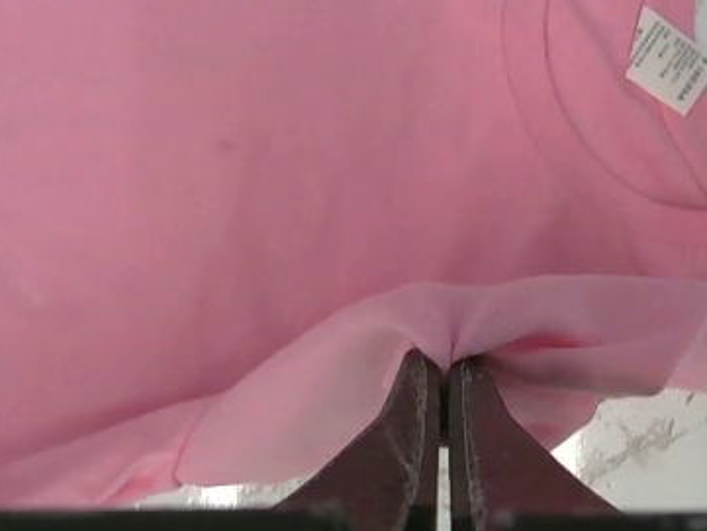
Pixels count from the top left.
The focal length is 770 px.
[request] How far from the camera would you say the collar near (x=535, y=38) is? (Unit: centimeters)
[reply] 33.0 centimeters
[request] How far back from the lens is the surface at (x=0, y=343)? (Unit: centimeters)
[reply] 35.9 centimeters
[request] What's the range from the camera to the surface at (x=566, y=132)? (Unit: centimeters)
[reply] 32.6 centimeters
